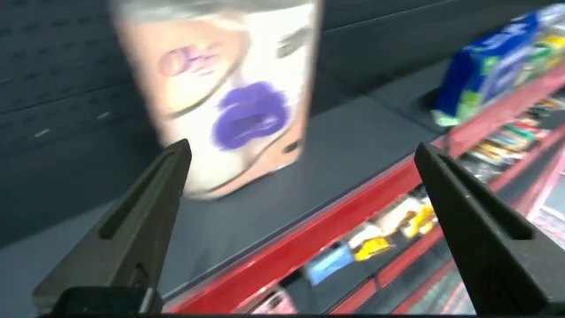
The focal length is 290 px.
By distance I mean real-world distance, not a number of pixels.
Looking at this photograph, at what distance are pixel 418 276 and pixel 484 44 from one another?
0.897m

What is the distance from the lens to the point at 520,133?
1.026 metres

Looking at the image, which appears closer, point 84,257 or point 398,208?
point 84,257

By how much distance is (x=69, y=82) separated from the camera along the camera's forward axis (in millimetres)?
397

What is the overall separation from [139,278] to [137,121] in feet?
1.380

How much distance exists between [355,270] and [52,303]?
71.6 centimetres

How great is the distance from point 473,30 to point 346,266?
2.215ft

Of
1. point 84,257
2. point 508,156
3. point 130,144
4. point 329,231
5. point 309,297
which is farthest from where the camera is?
point 508,156

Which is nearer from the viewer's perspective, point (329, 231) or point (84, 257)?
point (84, 257)

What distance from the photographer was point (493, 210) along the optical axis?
8.7 centimetres

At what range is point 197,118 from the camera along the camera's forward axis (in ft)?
0.877

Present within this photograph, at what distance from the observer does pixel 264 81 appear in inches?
10.52

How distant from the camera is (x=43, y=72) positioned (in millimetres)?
377

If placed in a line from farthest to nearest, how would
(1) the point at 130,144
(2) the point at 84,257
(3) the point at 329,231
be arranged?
1. (1) the point at 130,144
2. (3) the point at 329,231
3. (2) the point at 84,257

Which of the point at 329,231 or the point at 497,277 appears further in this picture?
the point at 329,231

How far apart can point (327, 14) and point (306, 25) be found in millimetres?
364

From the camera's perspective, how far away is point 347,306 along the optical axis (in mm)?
670

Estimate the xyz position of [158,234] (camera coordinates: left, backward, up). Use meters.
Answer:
(0.040, -0.094, -0.025)

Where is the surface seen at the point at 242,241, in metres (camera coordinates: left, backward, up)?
(0.040, -0.291, -0.082)

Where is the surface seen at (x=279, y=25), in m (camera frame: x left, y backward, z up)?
(0.002, -0.242, 0.110)

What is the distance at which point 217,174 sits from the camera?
12.25 inches

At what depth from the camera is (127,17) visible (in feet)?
0.737

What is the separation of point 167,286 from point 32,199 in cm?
23.0
